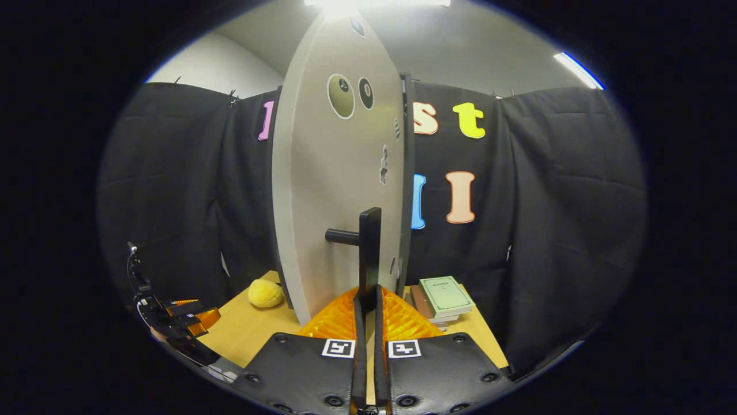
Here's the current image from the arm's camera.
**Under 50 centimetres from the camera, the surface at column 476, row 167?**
nope

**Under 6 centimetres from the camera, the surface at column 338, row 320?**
nope

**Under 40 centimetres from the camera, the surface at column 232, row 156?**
nope

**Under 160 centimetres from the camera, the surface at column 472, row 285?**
yep

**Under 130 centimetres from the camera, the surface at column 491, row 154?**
yep

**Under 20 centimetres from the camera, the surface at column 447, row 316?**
nope

